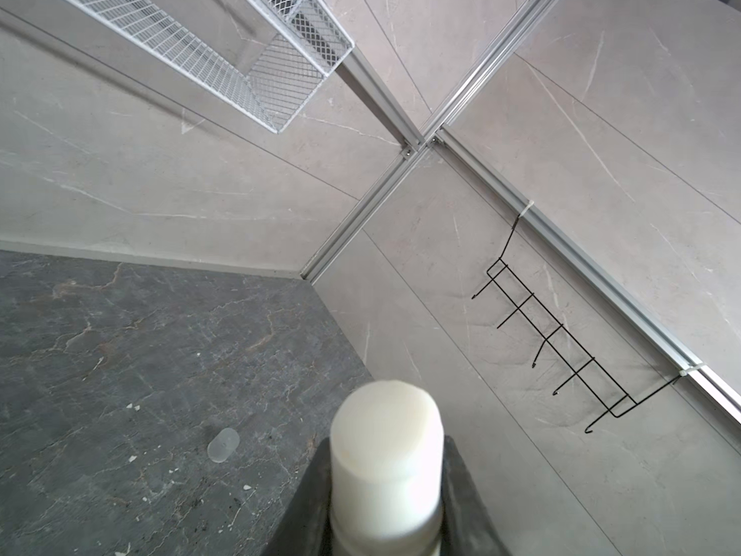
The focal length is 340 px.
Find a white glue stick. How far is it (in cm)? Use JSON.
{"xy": [387, 428], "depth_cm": 6.6}
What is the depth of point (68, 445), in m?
0.300
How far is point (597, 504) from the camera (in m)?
0.609
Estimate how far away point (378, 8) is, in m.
0.502
